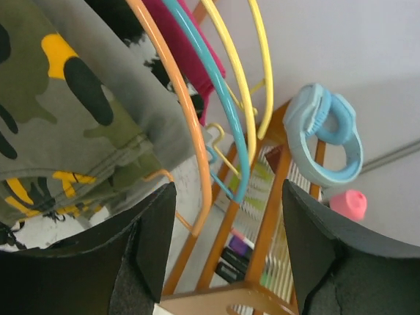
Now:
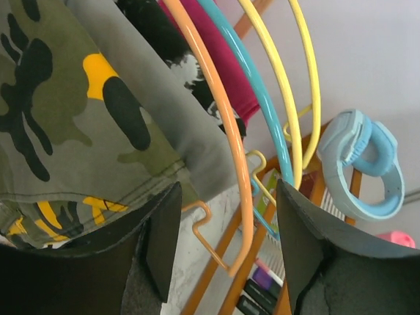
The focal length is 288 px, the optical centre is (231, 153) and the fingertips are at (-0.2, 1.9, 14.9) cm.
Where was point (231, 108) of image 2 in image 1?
[184, 84]
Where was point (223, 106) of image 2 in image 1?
[176, 81]
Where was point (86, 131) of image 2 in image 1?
[50, 109]
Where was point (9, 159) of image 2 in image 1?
out of view
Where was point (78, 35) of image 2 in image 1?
[34, 16]
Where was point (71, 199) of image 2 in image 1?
[40, 174]
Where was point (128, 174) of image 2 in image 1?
[94, 148]
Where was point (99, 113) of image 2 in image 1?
[61, 91]
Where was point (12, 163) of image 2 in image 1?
out of view
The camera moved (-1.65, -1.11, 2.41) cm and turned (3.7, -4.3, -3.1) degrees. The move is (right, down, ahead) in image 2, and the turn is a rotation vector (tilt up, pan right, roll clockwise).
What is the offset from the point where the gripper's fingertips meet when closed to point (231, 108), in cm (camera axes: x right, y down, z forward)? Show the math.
Match in image 1: (184, 84)
Lens distortion: small
Without the rotation = (184, 84) rotated by (-3.7, 4.3, 3.1) degrees = (210, 102)
Disparity in x = 210 - 231 = -21 px
Pixels from centre = 210 - 231 = -21 px
Depth = (focal length * move right - pixels from centre * move ahead) / disparity = (288 * (-1.65) - (-21) * 2.41) / (-21) = (-475.2 - (-50.61)) / (-21) = -424.59 / (-21) = 20.2 cm
Right of the camera = (x - centre x) * depth / focal length = (231 - 231) * 20.2 / 288 = 0.0 cm
Down from the camera = (y - centre y) * depth / focal length = (108 - 153) * 20.2 / 288 = -3.2 cm
From the fingertips = (right, down, depth) - fingertips = (0.0, -3.2, 20.2) - (-0.2, 1.9, 14.9) = (0.2, -5.1, 5.3) cm
Between the fingers? no
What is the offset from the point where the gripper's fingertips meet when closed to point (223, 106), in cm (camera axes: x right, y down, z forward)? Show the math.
Match in image 1: (176, 81)
Lens distortion: small
Without the rotation = (176, 81) rotated by (-3.7, 4.3, 3.1) degrees = (202, 99)
Disparity in x = 202 - 223 = -21 px
Pixels from centre = 202 - 231 = -29 px
Depth = (focal length * move right - pixels from centre * move ahead) / disparity = (288 * (-1.65) - (-29) * 2.41) / (-21) = (-475.2 - (-69.89)) / (-21) = -405.31 / (-21) = 19.3 cm
Right of the camera = (x - centre x) * depth / focal length = (223 - 231) * 19.3 / 288 = -0.5 cm
Down from the camera = (y - centre y) * depth / focal length = (106 - 153) * 19.3 / 288 = -3.1 cm
From the fingertips = (right, down, depth) - fingertips = (-0.5, -3.1, 19.3) - (-0.2, 1.9, 14.9) = (-0.3, -5.0, 4.4) cm
Between the fingers? no
